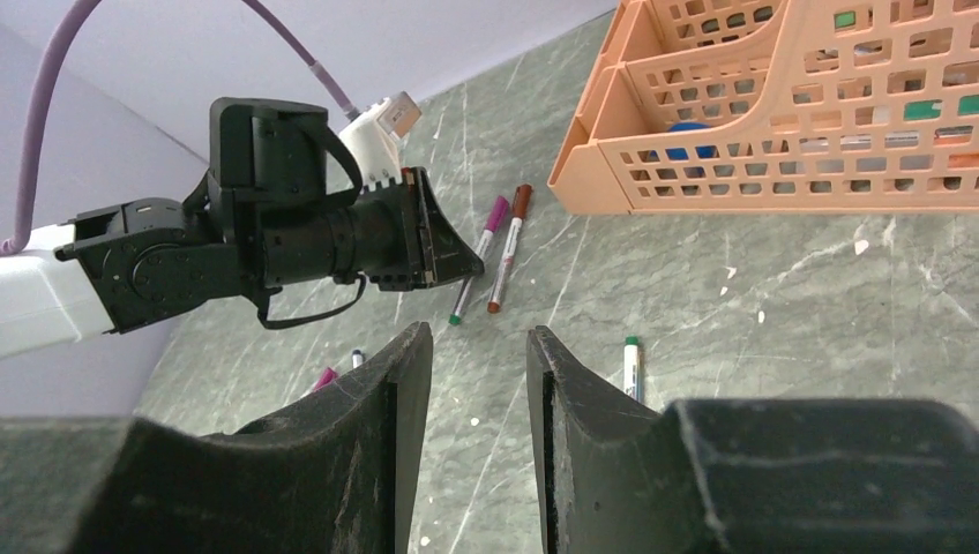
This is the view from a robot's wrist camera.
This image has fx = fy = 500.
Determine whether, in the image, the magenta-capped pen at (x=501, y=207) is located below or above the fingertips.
Above.
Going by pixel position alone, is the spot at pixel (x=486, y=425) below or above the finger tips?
Below.
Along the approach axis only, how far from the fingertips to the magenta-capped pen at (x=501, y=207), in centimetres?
29.8 centimetres.
